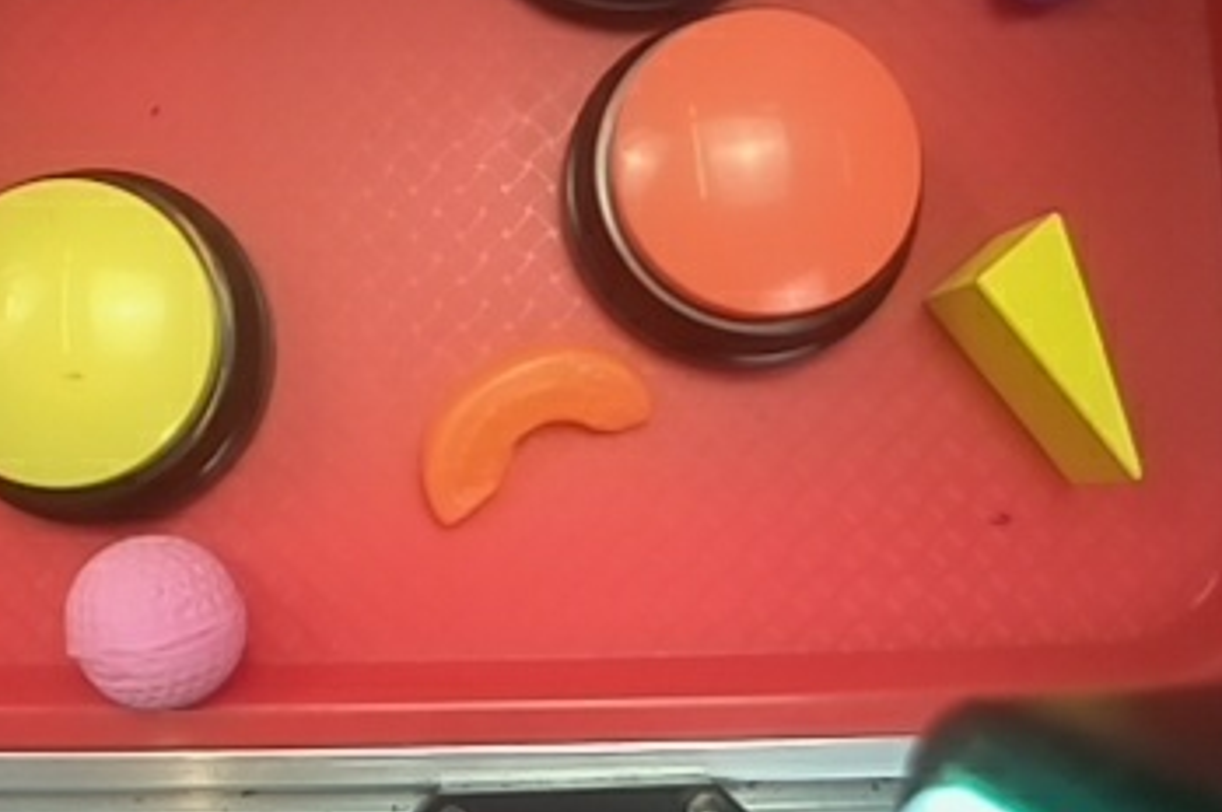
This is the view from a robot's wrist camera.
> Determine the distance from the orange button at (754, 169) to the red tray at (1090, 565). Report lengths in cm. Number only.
13.6
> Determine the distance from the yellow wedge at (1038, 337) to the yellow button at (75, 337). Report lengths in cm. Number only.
22.0
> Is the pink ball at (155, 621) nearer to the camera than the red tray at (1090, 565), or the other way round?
pink ball
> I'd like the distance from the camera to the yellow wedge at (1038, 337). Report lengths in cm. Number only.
26.7
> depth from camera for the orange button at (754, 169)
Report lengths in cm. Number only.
26.4
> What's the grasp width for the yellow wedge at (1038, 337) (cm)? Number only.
2.9
